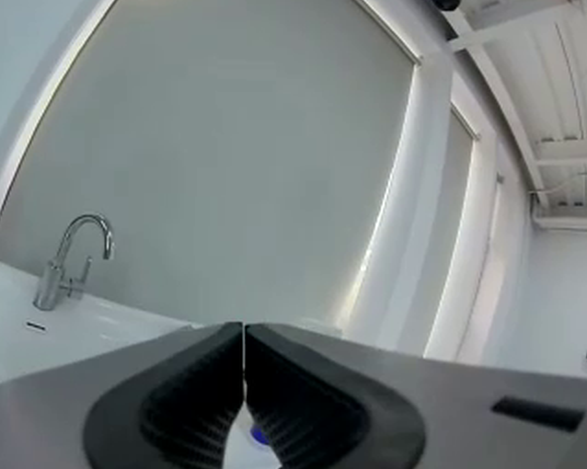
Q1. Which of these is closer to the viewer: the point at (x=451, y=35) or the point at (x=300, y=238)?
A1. The point at (x=300, y=238).

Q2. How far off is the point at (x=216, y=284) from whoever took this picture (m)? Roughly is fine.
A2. Roughly 1.0 metres.

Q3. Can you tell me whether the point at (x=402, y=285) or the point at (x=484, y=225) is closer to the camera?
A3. The point at (x=402, y=285).

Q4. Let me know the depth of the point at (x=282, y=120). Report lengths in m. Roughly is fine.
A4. Roughly 1.1 metres.

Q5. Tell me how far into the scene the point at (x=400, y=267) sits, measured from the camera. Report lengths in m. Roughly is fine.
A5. Roughly 1.4 metres.

